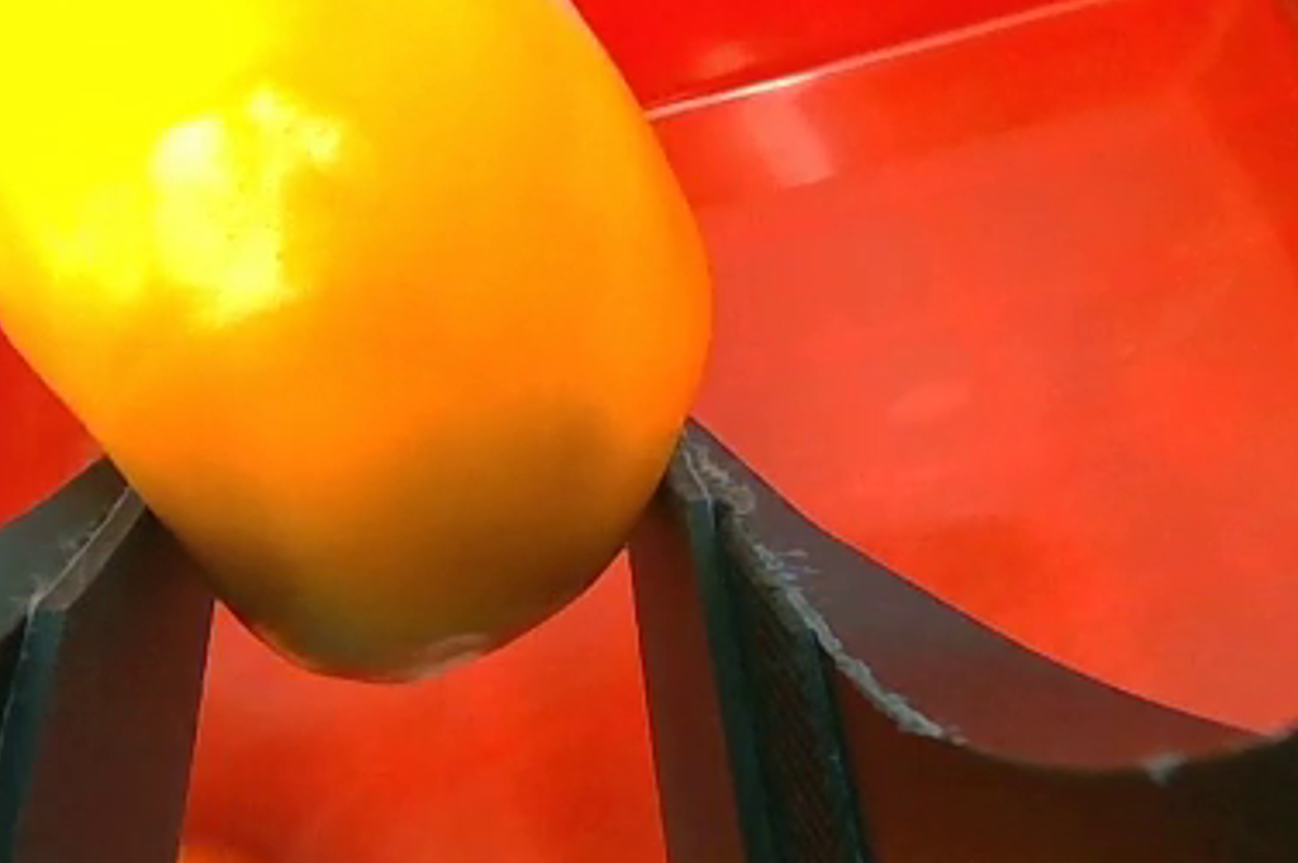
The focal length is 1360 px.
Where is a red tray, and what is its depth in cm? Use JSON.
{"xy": [1102, 119], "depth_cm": 38.1}
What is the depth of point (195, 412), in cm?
9.7
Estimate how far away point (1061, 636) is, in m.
0.326
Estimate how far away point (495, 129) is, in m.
0.100
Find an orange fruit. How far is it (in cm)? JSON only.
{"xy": [257, 129], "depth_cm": 9.3}
